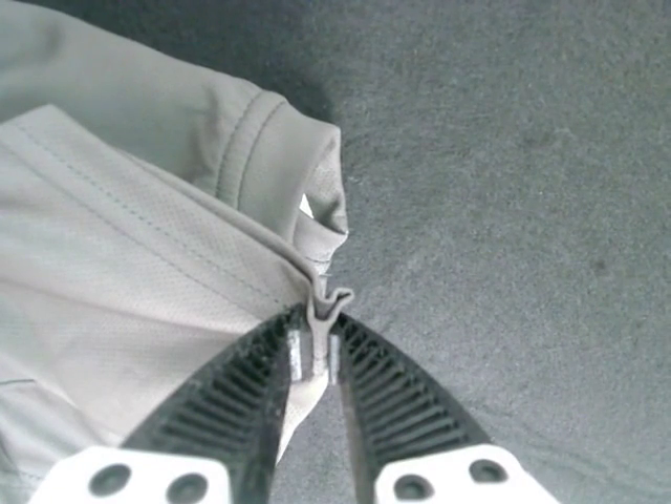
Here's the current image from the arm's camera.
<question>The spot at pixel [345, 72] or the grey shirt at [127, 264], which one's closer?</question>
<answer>grey shirt at [127, 264]</answer>
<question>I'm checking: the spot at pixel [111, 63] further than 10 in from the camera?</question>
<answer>No</answer>
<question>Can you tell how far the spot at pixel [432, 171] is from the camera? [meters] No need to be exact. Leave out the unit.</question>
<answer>0.19</answer>
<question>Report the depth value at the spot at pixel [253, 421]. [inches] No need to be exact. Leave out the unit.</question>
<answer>4</answer>
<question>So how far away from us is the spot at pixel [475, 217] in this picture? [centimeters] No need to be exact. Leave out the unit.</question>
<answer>19</answer>
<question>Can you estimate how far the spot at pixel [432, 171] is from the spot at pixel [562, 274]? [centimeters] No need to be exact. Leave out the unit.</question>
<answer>7</answer>
